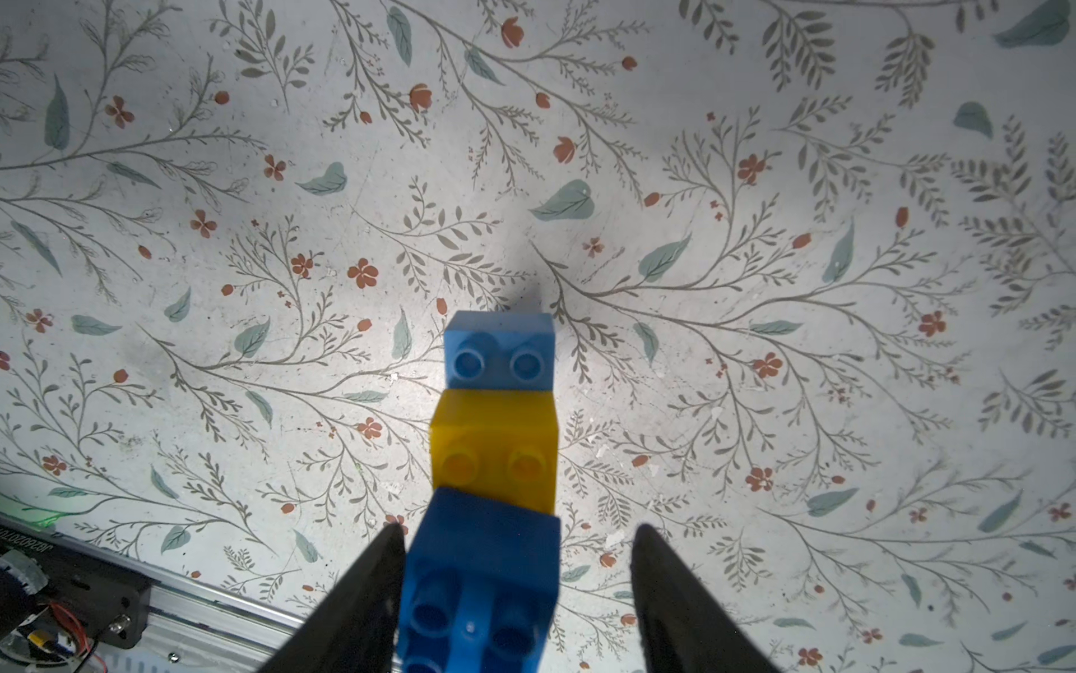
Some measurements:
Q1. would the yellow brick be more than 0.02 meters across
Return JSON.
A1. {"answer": true}

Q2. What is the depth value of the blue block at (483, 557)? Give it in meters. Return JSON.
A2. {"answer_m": 0.078}

